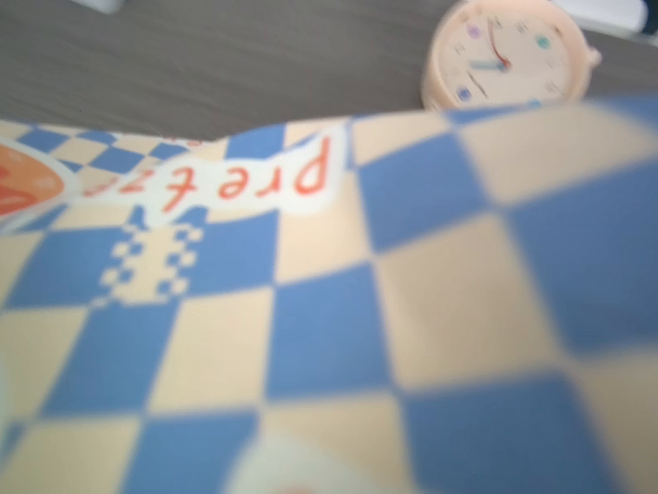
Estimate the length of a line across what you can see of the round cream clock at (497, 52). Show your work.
Physical size ~ 12.8 cm
Edges: (428, 56), (590, 47)
Apparent size = sqrt((590 - 428)**2 + (56 - 47)**2) = 162 px
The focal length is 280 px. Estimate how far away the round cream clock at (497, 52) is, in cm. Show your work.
Depth = focal length * physical size / apparent size = 280 * 12.8 / 162 = 22.1 cm
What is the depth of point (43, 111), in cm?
29.4
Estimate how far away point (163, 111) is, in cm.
28.4
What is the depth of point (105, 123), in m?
0.29
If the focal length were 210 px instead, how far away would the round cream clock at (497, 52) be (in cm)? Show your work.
Depth = focal length * physical size / apparent size = 210 * 12.8 / 162 = 16.6 cm
